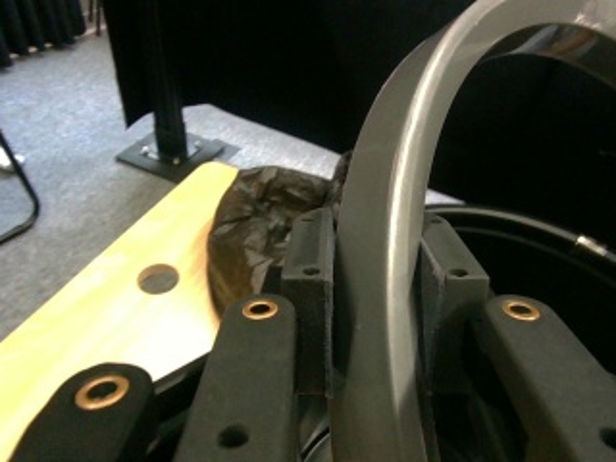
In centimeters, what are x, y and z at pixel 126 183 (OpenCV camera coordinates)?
(-65.4, -17.0, 154.0)

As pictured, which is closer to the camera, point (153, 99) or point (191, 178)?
point (191, 178)

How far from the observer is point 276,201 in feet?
1.895

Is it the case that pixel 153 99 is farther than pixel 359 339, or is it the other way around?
pixel 153 99

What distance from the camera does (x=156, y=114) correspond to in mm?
1567

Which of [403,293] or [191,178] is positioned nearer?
[403,293]

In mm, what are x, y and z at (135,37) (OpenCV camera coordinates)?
(-556, -626, 1376)

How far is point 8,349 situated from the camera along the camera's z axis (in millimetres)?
441

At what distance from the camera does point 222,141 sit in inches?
70.64

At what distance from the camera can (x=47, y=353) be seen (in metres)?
0.444

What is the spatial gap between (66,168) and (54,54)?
38.86 inches

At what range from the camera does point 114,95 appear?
77.49 inches

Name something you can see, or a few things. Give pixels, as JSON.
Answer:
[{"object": "band", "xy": [384, 289]}]

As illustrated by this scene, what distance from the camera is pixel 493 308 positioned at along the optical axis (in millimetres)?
72

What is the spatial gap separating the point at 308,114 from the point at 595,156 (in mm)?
910

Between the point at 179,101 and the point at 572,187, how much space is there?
1370mm

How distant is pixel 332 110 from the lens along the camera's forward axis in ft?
4.678

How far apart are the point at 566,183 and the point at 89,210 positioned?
5.054 feet
